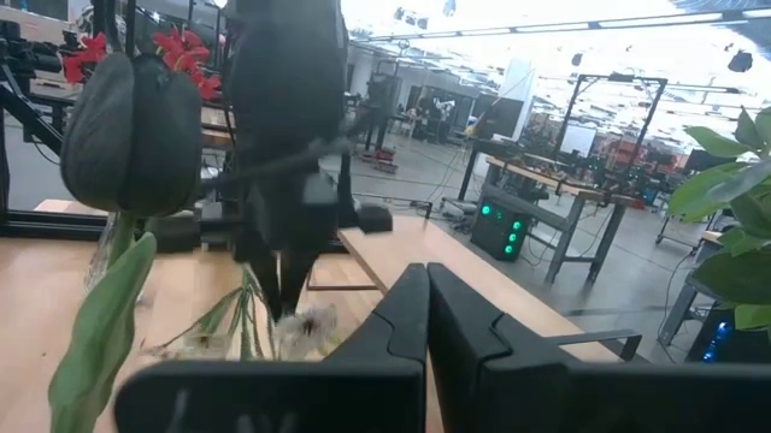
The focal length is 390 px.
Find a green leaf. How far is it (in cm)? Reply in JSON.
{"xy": [103, 330], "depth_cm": 10.3}
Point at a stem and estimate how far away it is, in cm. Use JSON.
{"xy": [127, 220], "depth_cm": 11.6}
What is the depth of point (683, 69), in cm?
395.1
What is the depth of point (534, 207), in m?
3.688
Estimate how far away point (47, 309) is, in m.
0.481
